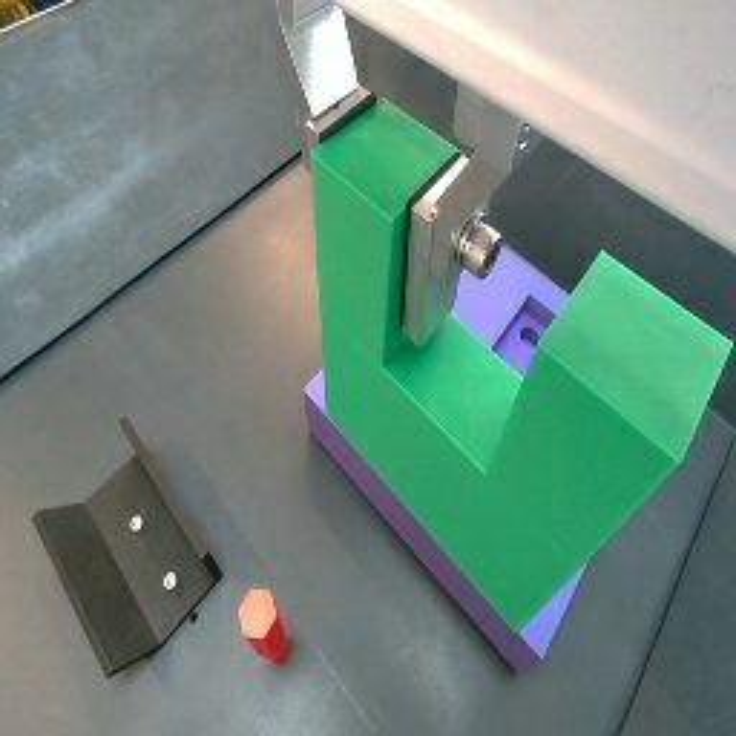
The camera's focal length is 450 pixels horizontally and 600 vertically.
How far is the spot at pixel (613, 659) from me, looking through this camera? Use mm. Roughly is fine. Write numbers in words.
Three hundred forty-two millimetres.

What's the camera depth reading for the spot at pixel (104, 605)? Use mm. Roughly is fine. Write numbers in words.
Three hundred twenty-seven millimetres.

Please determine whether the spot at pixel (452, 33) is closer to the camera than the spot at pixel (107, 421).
Yes.

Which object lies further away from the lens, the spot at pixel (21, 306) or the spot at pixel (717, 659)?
The spot at pixel (21, 306).

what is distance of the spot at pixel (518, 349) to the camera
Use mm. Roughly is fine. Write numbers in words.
Four hundred twenty-seven millimetres.

